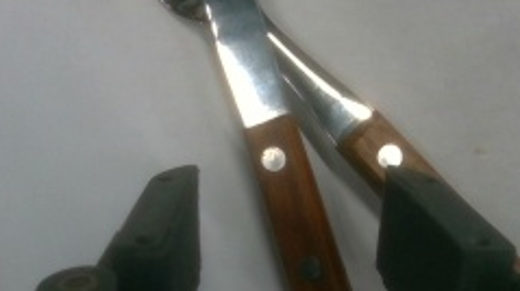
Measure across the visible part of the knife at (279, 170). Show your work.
Actual span ≈ 1.3 cm
Edge pixels: (258, 177), (308, 161)
Apparent span = √((308 - 258)² + (177 - 161)²) = 52 px
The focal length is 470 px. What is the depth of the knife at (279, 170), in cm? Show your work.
Distance = focal length · actual span / apparent span = 470 · 1.3 / 52 = 11.8 cm
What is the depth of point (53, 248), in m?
0.129
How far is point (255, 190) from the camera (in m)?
0.129
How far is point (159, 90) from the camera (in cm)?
13.1
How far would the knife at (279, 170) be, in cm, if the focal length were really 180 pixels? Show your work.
Distance = focal length · actual span / apparent span = 180 · 1.3 / 52 = 4.5 cm
